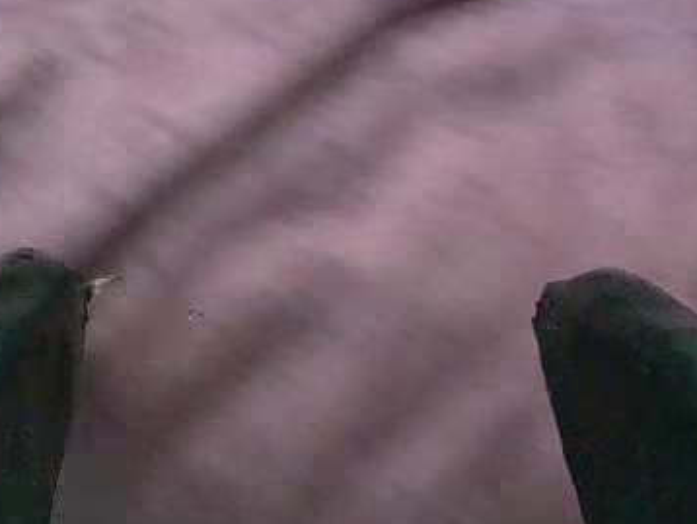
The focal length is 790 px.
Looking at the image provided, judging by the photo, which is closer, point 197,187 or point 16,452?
point 16,452

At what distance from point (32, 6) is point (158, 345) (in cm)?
18.3

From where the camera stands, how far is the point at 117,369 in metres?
0.115

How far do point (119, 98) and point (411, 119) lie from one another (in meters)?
0.048

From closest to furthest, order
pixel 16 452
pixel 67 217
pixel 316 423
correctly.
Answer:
pixel 16 452 → pixel 67 217 → pixel 316 423

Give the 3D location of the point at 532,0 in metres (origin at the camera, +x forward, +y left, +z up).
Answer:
(0.152, -0.033, 0.048)

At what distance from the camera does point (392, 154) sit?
130 millimetres

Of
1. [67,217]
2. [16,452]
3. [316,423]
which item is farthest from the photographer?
[316,423]

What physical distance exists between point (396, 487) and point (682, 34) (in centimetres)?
9.7

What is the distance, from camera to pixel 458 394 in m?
0.130

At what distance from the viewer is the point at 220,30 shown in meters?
0.123

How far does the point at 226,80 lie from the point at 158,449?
0.058 meters

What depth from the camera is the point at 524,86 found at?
0.142 m

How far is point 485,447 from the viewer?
0.132m

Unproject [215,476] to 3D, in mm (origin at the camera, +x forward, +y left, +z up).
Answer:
(128, 22, -35)

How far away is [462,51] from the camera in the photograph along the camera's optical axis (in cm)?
14.2

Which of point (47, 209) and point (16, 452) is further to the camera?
point (47, 209)

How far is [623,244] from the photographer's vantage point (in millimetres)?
136

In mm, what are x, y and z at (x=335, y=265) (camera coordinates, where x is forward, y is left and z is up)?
(124, 2, -1)

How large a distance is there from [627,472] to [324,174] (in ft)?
0.208

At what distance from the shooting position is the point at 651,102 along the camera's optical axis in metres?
0.146

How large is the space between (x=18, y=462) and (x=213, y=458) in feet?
0.191

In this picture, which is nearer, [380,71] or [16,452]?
[16,452]
